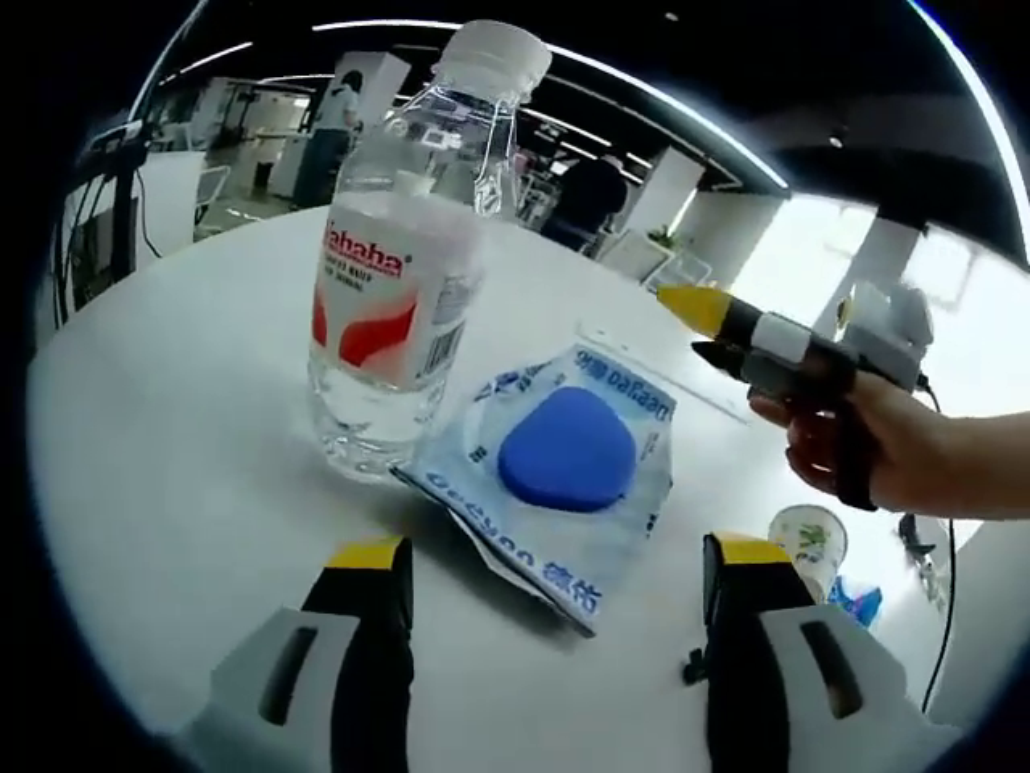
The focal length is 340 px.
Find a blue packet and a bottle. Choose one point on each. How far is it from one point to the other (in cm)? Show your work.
Blue packet: at (573, 556), depth: about 15.3 cm
Bottle: at (427, 176), depth: about 6.9 cm
Offset across the image: about 14.0 cm
Depth offset = 15.3 - 6.9 = 8.4 cm
Straight-line distance = sqrt(offset across the image^2 + depth offset^2) = sqrt(14.0^2 + 8.4^2) = 16.3 cm
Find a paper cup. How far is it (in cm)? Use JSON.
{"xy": [810, 532], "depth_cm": 15.4}
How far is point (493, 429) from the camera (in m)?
0.190
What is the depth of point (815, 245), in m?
2.597
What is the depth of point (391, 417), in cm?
11.1
